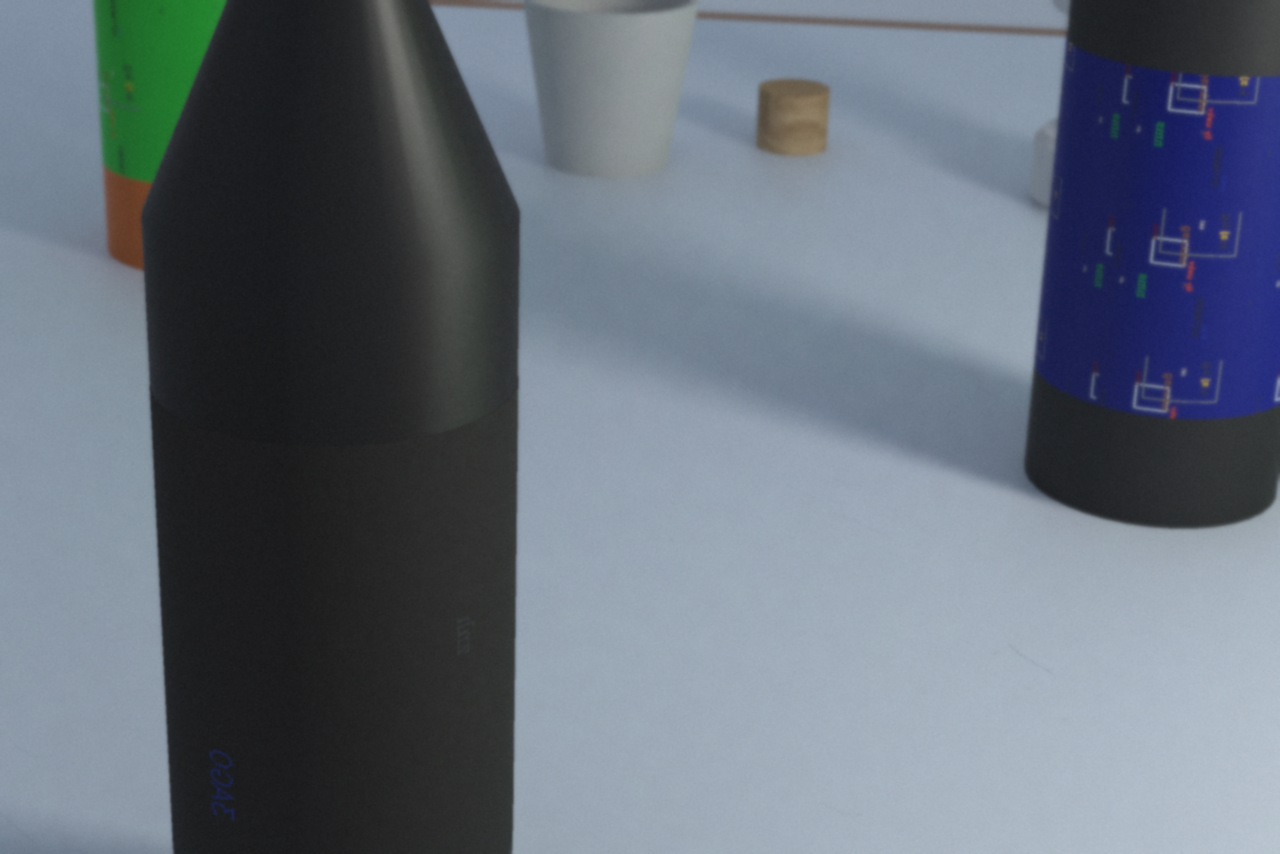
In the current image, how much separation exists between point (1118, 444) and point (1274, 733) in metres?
0.15

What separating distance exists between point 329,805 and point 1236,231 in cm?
39.8

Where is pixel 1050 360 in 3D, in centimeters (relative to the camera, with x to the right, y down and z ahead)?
(13.9, -2.3, 81.2)

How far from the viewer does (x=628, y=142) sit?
115.9 centimetres

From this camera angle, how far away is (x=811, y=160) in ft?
3.96

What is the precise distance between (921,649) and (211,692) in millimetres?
284

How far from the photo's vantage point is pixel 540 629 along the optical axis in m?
0.72

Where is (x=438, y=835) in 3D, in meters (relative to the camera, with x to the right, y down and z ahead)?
(-0.043, 0.086, 0.504)

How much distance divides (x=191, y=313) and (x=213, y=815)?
11.2cm

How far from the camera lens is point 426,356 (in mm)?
462

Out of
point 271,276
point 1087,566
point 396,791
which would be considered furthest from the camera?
point 1087,566

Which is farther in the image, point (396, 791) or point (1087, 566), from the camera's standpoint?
point (1087, 566)

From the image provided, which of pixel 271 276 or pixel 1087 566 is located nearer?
pixel 271 276

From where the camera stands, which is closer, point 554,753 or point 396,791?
point 396,791

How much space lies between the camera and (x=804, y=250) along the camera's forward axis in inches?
42.16

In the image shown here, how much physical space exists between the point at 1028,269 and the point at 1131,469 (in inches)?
10.68

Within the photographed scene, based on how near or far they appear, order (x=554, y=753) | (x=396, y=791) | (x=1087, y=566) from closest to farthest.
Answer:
1. (x=396, y=791)
2. (x=554, y=753)
3. (x=1087, y=566)

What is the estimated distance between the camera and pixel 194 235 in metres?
0.46

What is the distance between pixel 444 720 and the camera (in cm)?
49.5

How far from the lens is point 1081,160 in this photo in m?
0.78

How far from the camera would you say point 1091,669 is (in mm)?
707

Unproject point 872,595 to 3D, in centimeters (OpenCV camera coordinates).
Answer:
(7.3, 5.3, 74.9)

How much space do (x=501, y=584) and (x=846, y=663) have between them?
0.23 metres
